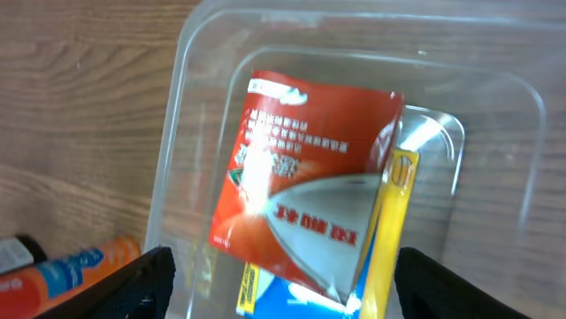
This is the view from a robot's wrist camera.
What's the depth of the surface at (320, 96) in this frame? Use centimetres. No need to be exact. 12
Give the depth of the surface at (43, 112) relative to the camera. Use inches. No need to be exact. 11
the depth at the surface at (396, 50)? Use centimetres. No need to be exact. 17
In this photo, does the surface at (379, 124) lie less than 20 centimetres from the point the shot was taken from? yes
